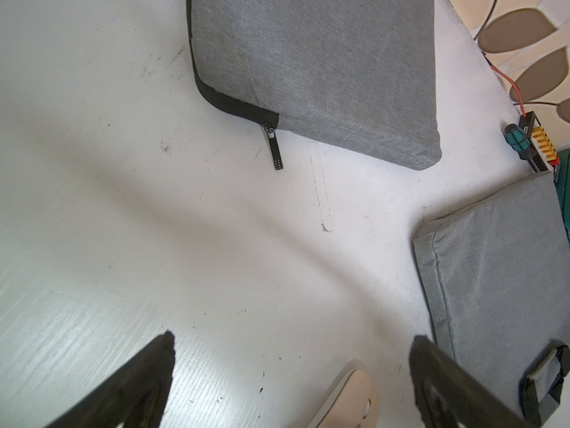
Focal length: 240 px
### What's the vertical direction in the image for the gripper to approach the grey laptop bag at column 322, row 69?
Up.

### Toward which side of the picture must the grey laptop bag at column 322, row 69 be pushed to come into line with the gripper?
Left.

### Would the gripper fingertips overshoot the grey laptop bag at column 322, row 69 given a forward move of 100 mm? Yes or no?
No.

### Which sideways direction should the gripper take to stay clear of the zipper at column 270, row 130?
Right.

